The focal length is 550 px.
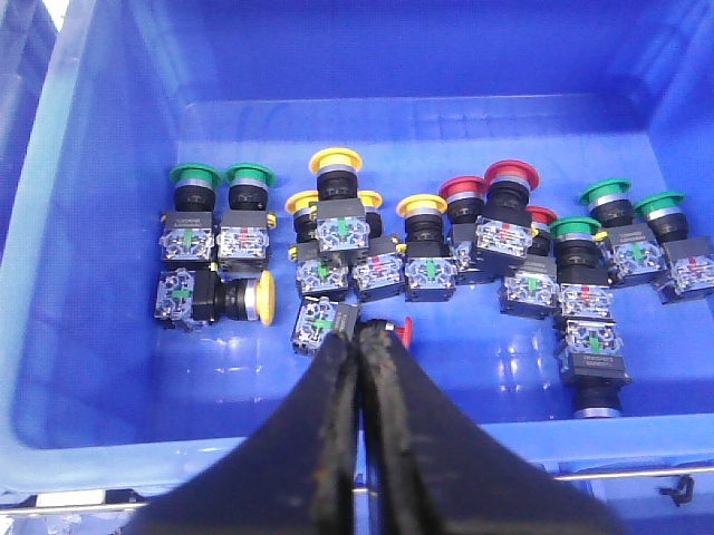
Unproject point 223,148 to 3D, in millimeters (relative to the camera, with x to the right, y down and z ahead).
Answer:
(-111, -78, 452)

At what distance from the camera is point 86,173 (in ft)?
0.928

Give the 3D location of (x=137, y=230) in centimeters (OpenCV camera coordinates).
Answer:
(-13.9, -0.8, 34.7)

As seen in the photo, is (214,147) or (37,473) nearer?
(37,473)

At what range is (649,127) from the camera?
471mm

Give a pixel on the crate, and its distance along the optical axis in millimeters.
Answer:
[102, 369], 288 millimeters

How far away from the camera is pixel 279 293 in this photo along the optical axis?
0.395 m

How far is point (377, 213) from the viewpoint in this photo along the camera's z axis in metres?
0.406

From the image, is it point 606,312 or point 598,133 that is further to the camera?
point 598,133

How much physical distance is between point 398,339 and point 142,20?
34.6 cm

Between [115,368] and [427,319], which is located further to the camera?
[427,319]

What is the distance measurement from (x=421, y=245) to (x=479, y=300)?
6.1 cm

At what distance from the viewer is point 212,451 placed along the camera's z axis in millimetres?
200

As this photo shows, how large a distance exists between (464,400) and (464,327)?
5.2cm

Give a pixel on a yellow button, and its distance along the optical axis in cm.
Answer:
(251, 299), 36.3 cm

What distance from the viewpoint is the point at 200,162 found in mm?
444

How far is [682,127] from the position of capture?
42.8 centimetres

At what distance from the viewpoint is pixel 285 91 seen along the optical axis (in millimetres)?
469

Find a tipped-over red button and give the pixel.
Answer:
(402, 332)

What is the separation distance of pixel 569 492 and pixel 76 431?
0.848 feet
